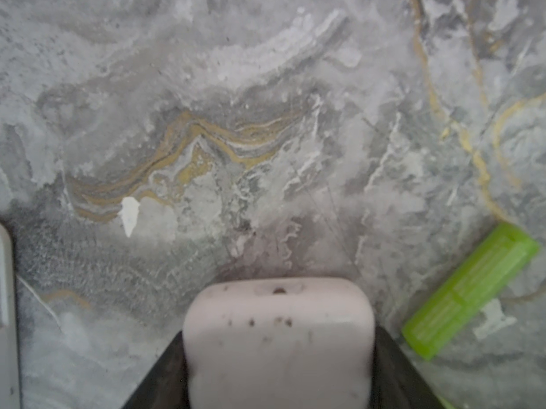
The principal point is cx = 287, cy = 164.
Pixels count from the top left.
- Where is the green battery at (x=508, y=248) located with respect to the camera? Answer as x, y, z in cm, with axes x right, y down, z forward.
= (6.1, 1.8, 7.9)
